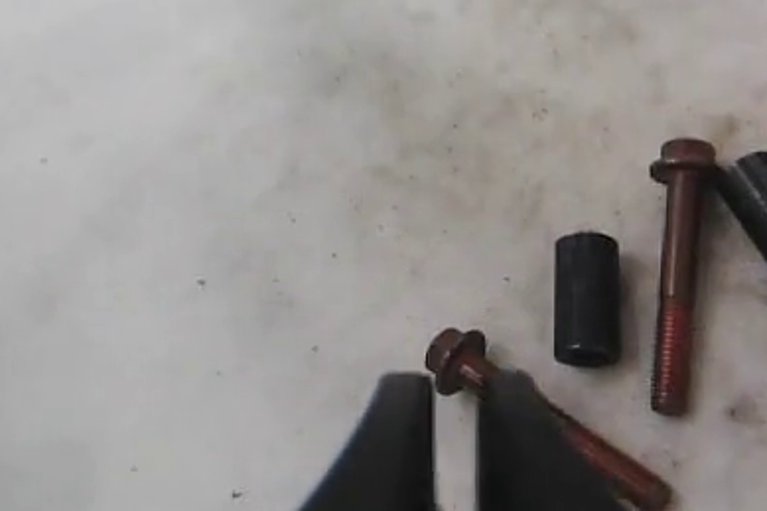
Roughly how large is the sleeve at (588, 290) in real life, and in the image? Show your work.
Physical span: about 3.7 cm
Opposite edges: (588, 231), (588, 367)
Apparent span = 367 - 231 = 136 px
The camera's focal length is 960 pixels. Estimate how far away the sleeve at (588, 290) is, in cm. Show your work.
Distance = focal length * physical span / apparent span = 960 * 3.7 / 136 = 26.1 cm
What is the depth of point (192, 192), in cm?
36.7
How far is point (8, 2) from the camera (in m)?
0.49
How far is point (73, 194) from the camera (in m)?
0.40
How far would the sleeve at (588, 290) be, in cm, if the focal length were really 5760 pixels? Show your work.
Distance = focal length * physical span / apparent span = 5760 * 3.7 / 136 = 156.7 cm
